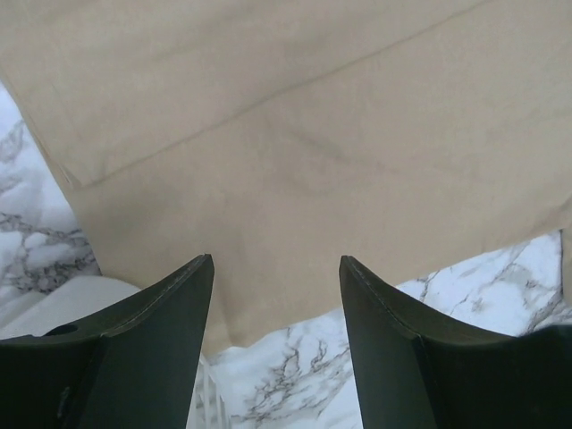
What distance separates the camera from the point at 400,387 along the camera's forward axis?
6.8cm

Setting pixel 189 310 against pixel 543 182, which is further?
pixel 543 182

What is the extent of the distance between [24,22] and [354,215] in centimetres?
26.4

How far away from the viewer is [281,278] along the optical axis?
0.301 metres

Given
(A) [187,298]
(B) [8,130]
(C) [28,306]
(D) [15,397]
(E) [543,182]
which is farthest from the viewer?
(E) [543,182]

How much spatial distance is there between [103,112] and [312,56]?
0.152 meters

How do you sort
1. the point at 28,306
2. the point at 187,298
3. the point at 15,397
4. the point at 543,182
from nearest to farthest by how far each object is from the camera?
the point at 15,397 < the point at 187,298 < the point at 28,306 < the point at 543,182

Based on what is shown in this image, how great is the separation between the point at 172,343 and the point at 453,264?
297mm

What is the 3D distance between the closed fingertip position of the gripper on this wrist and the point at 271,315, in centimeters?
17.4

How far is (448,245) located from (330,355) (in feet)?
0.499

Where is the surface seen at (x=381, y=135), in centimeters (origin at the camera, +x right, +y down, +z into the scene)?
(7.4, -6.6, 27.8)

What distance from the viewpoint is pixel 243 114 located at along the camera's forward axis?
0.255 meters

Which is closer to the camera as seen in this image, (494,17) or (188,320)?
(188,320)

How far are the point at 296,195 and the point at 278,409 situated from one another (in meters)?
0.219

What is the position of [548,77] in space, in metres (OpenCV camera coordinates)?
(0.217, -0.118, 0.289)

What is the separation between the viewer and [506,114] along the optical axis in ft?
0.960

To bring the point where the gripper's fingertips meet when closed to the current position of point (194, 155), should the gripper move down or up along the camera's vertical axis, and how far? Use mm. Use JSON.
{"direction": "up", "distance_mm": 66}

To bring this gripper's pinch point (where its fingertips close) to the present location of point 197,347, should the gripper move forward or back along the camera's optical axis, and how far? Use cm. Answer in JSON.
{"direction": "back", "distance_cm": 2.4}

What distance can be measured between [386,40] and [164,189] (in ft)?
0.651

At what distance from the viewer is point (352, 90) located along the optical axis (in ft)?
0.866

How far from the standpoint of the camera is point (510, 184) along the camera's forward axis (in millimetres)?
313

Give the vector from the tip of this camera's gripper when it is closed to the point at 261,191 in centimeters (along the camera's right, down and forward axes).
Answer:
(-1.5, -4.0, 12.6)

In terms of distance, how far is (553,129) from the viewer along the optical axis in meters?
0.304

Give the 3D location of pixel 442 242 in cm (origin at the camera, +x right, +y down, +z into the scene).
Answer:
(14.1, 2.2, 31.9)

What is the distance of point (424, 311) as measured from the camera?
0.086 metres

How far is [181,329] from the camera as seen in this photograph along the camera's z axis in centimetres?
10.7
